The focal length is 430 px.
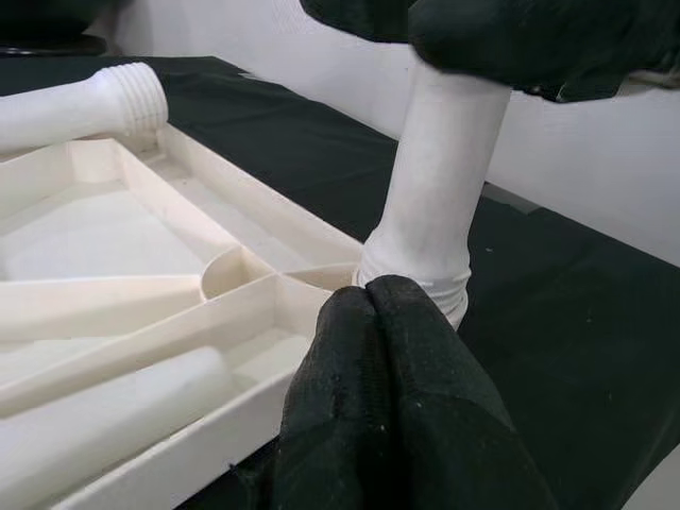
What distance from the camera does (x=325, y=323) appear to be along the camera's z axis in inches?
3.10

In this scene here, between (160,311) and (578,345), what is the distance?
0.229 m

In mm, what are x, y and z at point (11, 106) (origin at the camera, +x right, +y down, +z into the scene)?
(-233, -101, 298)

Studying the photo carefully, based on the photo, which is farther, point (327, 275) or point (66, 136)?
point (66, 136)

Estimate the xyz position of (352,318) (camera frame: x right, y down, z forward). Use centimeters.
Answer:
(0.1, 1.2, 7.7)

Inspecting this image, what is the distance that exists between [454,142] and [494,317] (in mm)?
141

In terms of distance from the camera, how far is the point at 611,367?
241 millimetres

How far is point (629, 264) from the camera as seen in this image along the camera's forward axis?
1.115ft

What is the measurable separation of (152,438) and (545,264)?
0.283 metres

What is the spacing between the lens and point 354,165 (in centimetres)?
43.9

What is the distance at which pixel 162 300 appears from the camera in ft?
0.685

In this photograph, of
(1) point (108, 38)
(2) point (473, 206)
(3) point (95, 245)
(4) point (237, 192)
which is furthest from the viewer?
(1) point (108, 38)

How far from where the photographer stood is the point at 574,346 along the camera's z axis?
0.821 ft

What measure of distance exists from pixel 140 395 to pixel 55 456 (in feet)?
0.091

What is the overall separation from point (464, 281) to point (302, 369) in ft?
0.492

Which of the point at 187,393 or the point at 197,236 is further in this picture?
the point at 197,236

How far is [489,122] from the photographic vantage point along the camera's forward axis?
0.159 m

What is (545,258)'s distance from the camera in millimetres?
332

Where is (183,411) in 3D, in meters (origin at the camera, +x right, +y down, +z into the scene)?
(-0.060, 0.057, 0.156)

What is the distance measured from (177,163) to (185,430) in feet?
0.911

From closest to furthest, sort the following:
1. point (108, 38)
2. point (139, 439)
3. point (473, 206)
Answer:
point (139, 439), point (473, 206), point (108, 38)

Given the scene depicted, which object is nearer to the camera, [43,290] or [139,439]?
[139,439]

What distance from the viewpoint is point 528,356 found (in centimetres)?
24.2
